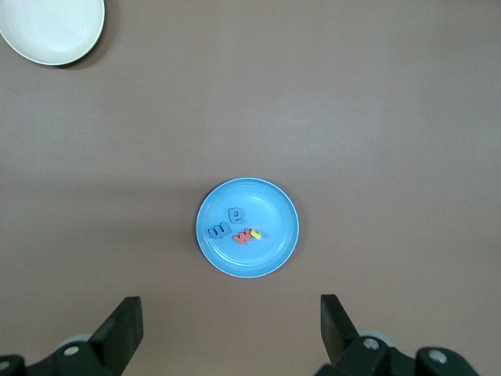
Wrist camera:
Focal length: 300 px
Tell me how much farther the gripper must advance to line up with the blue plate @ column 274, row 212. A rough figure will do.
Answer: 17 in.
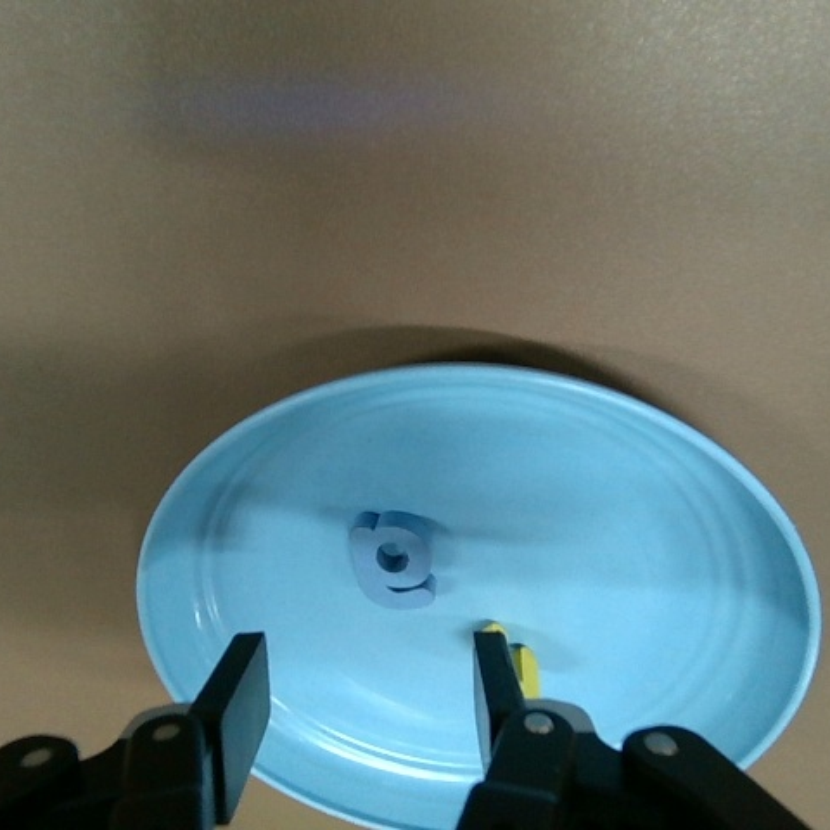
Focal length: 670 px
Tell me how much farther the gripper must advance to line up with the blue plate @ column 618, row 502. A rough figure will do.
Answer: 1 in.
